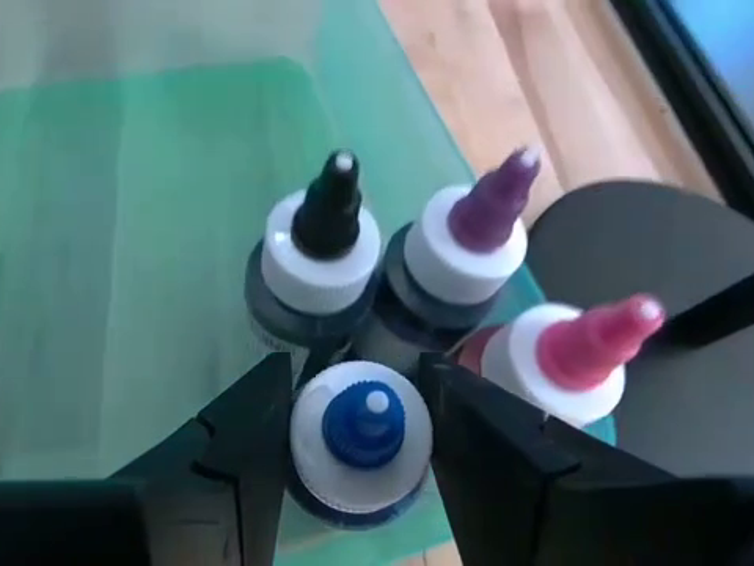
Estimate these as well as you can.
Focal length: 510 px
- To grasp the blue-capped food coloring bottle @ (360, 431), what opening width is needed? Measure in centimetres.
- Maybe 2.4 centimetres.
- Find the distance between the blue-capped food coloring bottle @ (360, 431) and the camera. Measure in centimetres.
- About 8.1 centimetres from the camera.
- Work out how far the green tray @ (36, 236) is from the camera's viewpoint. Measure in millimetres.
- 214 millimetres from the camera.
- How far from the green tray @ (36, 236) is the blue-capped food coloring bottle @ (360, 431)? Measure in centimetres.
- About 18.6 centimetres, straight-line.
